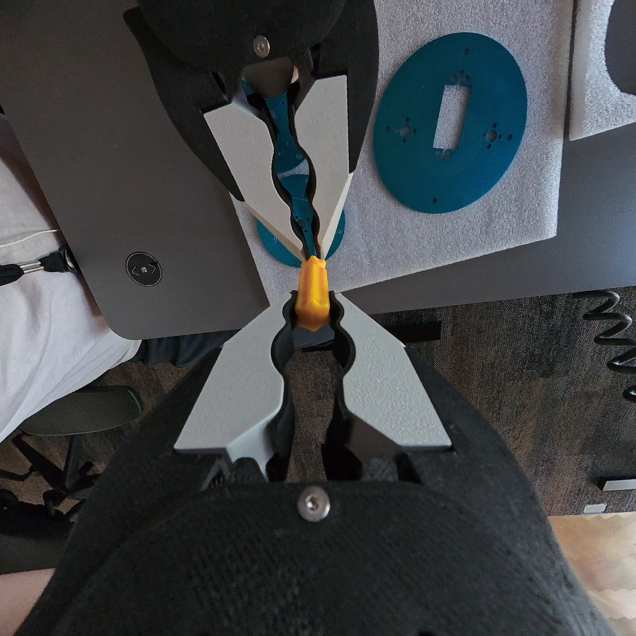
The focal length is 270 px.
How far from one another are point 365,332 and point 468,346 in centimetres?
116.1

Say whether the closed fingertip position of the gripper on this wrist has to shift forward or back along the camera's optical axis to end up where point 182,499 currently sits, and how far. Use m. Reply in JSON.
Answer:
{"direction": "back", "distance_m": 0.099}

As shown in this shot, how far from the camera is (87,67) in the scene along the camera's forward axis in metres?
0.204

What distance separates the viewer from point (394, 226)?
0.247m

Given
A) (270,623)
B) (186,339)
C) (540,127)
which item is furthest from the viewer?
(186,339)

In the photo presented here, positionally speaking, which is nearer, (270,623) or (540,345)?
(270,623)

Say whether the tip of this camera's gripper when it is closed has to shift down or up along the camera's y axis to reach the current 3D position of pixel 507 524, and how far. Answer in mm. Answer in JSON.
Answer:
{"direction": "down", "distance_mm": 52}

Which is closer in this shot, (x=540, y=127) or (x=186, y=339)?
(x=540, y=127)

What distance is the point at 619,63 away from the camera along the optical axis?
20.1 centimetres

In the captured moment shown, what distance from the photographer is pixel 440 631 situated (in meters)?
0.037

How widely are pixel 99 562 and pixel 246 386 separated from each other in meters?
0.043

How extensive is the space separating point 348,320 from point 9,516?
149.2 centimetres

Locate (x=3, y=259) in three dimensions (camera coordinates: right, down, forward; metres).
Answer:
(-0.270, -0.050, 0.229)

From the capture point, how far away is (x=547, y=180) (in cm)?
23.0

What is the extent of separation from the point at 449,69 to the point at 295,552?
292 mm

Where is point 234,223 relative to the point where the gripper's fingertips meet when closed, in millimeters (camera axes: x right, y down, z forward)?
(-76, -75, 96)

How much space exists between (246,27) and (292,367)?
110.4cm

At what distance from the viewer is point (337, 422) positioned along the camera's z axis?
8.3cm

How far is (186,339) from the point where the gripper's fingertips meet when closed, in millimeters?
382

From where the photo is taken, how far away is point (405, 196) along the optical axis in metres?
0.235

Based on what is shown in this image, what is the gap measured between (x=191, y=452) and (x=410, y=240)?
0.246m

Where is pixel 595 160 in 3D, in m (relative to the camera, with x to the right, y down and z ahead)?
(0.235, -0.133, 0.227)

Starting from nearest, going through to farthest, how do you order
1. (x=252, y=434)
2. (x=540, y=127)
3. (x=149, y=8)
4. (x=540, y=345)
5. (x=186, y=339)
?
1. (x=252, y=434)
2. (x=149, y=8)
3. (x=540, y=127)
4. (x=186, y=339)
5. (x=540, y=345)

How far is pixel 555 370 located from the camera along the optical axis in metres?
1.132

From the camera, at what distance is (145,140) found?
0.223 metres

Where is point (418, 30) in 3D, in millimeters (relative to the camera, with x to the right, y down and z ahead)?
(72, -207, 193)

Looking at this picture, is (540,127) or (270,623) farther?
(540,127)
